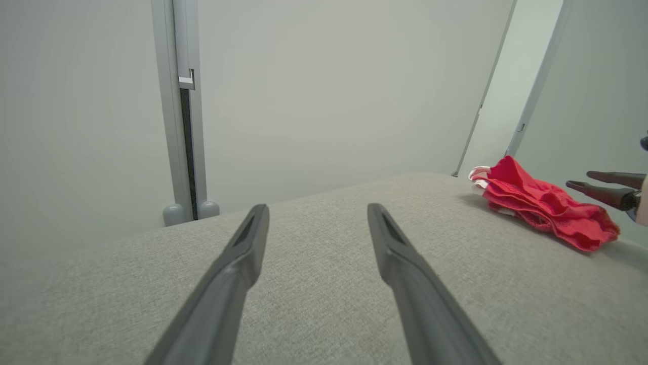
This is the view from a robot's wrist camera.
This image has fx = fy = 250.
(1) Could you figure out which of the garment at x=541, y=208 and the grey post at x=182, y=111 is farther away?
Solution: grey post
